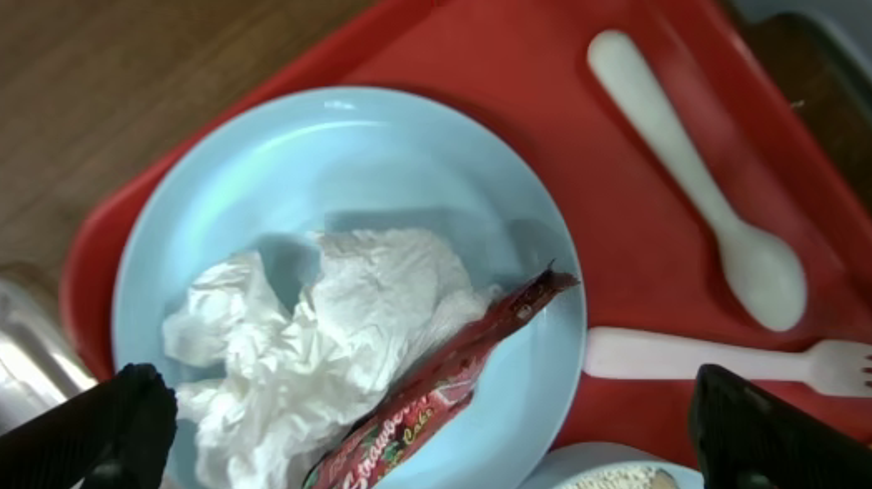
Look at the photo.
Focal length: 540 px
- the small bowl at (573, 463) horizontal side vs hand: right
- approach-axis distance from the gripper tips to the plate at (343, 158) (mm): 139
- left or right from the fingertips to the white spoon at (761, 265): right
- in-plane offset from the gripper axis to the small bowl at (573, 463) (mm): right: 56 and down: 115
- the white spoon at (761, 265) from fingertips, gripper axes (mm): right: 144, down: 56 and forward: 128
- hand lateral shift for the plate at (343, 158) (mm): left: 37
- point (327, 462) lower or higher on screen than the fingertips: lower
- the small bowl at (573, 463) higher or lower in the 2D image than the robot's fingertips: lower
